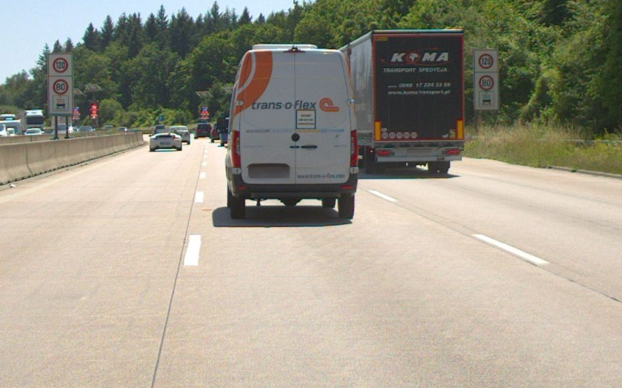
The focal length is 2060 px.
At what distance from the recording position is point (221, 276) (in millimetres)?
19835

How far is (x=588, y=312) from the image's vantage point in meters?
16.3

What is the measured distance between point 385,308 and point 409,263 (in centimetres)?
497

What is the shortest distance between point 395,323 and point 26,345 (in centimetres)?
290

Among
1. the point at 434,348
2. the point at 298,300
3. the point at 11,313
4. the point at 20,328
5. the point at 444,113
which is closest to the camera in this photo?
the point at 434,348

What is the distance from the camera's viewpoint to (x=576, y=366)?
41.8 feet

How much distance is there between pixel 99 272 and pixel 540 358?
305 inches

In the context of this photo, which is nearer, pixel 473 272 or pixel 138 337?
pixel 138 337

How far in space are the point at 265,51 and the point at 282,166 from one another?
1.66 metres

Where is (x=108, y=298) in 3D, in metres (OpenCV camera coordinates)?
(-1.71, 0.88, 17.40)

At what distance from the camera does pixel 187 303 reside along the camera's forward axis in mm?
17010

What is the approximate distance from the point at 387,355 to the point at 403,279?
19.8 ft

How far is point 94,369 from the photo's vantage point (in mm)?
12579

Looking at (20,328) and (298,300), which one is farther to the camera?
(298,300)

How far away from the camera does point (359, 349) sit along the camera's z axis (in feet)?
44.5

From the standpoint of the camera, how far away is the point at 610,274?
20.3 meters

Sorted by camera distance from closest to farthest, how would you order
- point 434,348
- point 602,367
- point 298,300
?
point 602,367 < point 434,348 < point 298,300

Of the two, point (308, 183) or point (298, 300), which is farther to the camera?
point (308, 183)

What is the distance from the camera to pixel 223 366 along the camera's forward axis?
12.7 m

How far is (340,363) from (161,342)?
5.47 feet

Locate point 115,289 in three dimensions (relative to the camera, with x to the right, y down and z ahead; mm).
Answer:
(-1737, 849, 18368)

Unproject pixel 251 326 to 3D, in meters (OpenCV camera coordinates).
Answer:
(-0.44, 0.96, 15.09)

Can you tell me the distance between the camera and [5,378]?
1208 cm
